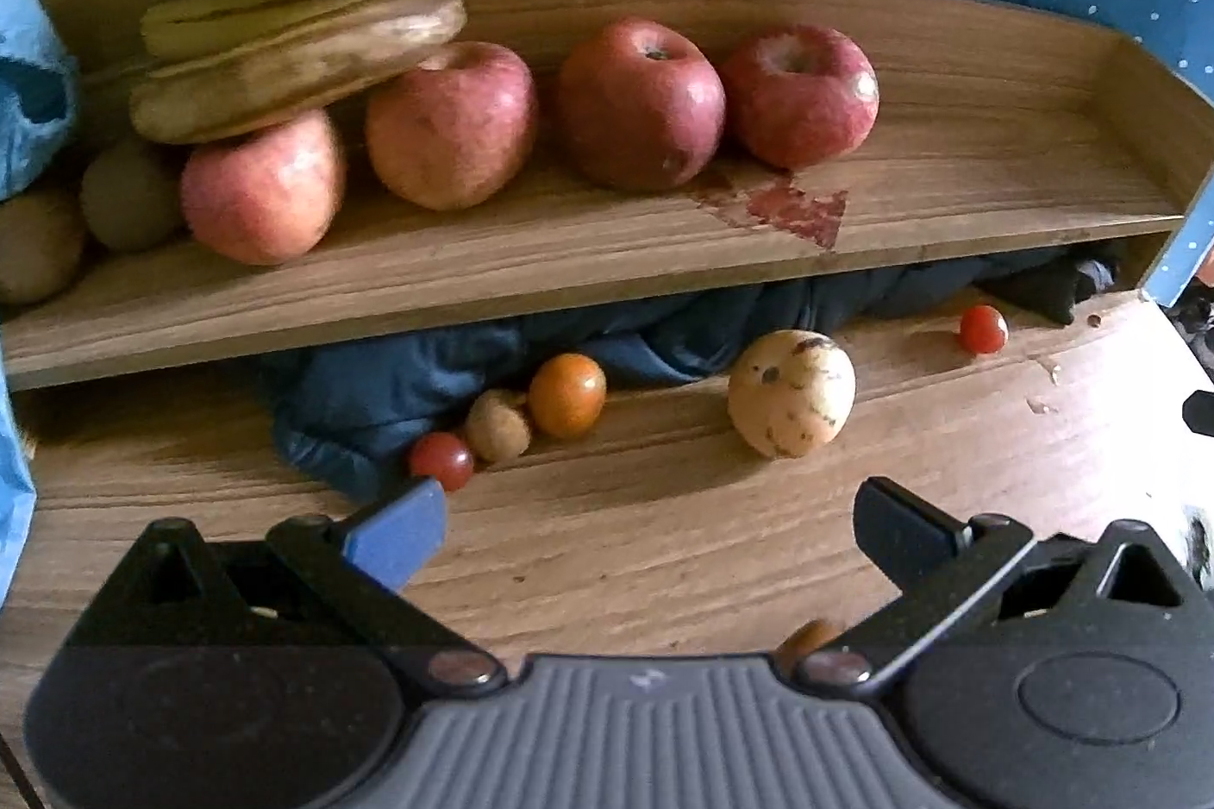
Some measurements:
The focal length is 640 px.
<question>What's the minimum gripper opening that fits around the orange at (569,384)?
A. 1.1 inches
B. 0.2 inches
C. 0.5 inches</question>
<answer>A</answer>
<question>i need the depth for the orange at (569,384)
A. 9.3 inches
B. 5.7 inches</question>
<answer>A</answer>
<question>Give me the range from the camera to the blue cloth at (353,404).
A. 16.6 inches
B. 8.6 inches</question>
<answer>B</answer>
